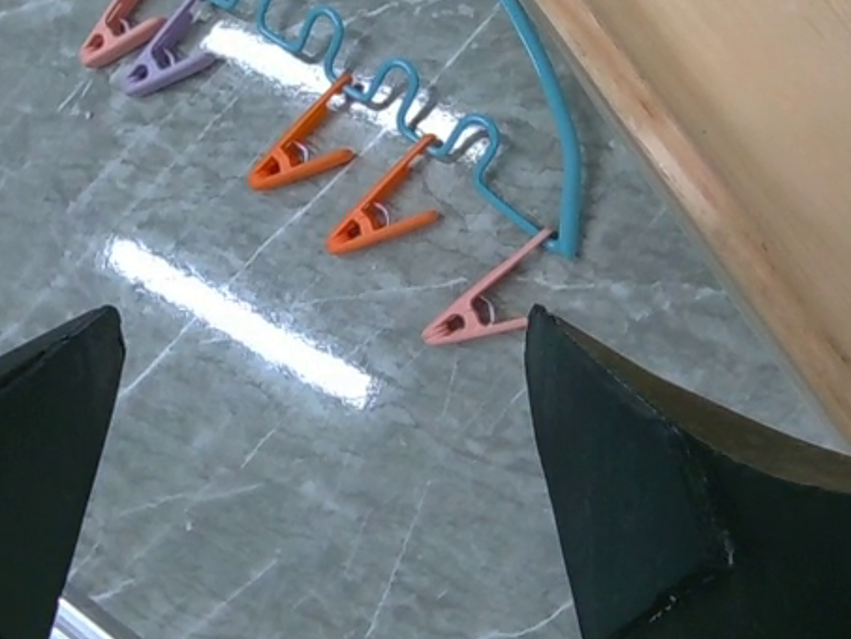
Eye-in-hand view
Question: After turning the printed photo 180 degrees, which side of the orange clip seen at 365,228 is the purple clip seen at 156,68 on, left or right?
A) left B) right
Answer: B

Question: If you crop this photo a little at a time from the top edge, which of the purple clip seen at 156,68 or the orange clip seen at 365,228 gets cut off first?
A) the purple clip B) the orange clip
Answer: A

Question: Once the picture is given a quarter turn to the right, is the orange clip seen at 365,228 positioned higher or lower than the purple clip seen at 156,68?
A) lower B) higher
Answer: A

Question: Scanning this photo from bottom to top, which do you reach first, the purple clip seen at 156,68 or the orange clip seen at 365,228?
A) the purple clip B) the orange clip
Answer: B

